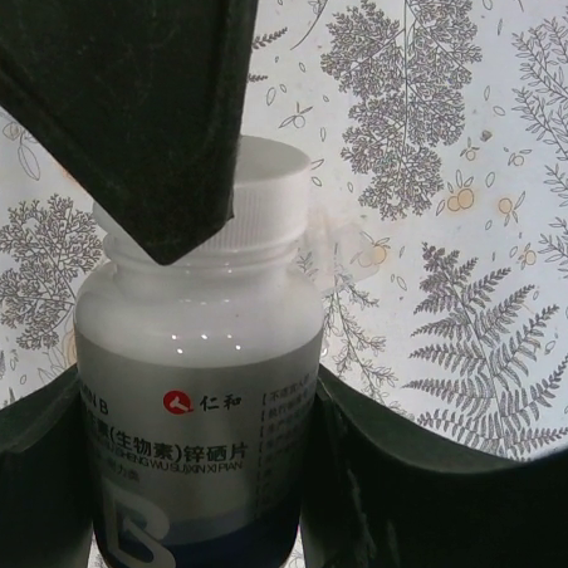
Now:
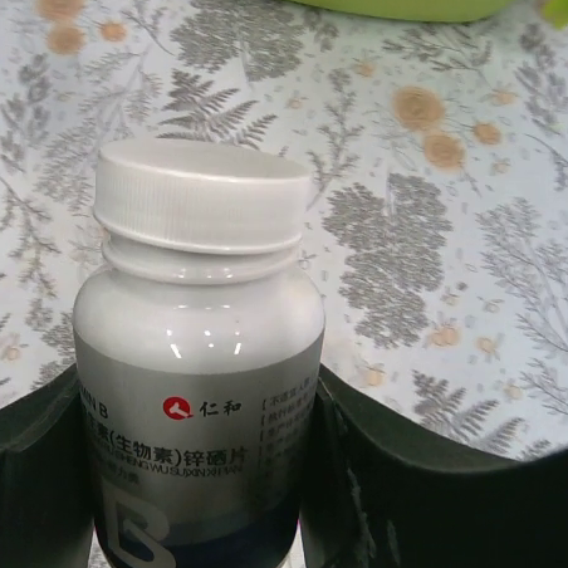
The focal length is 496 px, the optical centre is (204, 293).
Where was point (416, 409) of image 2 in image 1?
[423, 285]
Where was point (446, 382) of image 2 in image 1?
[457, 253]
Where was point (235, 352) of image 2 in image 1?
moved
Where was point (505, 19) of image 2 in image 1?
out of view
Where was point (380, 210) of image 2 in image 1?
[393, 38]
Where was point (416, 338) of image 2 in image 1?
[428, 204]
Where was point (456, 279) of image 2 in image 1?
[481, 127]
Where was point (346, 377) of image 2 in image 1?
[348, 257]
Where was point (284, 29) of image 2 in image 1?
out of view
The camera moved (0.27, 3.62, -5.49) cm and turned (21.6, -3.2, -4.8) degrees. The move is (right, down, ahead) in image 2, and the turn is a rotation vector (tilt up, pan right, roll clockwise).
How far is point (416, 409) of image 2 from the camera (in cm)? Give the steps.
In image 1: (423, 285)
Lens distortion: small
Corrected for the turn = (423, 285) rotated by (-21.6, 3.2, 4.8) degrees = (467, 505)
Disparity in y = 505 - 409 = 96 px
Pixels from centre = 505 - 293 = 212 px
Depth = (focal length * move down - pixels from centre * move ahead) / disparity = (496 * 3.62 - 212 * (-5.49)) / 96 = (1795.52 - (-1163.88)) / 96 = 2959.4 / 96 = 30.8 cm
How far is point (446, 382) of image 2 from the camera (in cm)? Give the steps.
In image 1: (457, 253)
Lens distortion: small
Corrected for the turn = (457, 253) rotated by (-21.6, 3.2, 4.8) degrees = (502, 471)
Disparity in y = 471 - 382 = 89 px
Pixels from centre = 471 - 293 = 178 px
Depth = (focal length * move down - pixels from centre * move ahead) / disparity = (496 * 3.62 - 178 * (-5.49)) / 89 = (1795.52 - (-977.22)) / 89 = 2772.74 / 89 = 31.2 cm
